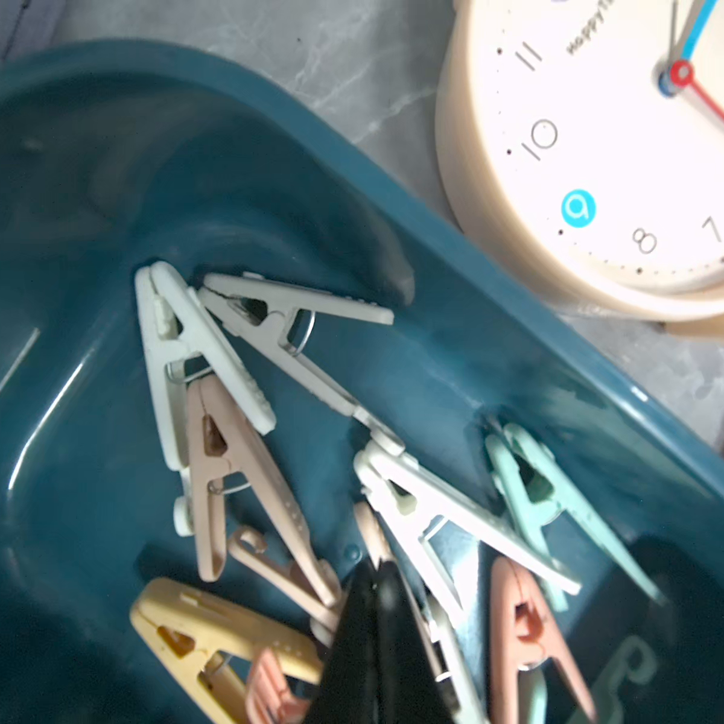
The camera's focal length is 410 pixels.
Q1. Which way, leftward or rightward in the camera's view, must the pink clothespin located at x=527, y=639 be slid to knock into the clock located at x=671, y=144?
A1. Rightward.

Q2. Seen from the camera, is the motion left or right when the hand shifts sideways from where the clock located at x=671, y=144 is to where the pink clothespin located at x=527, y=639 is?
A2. Left.

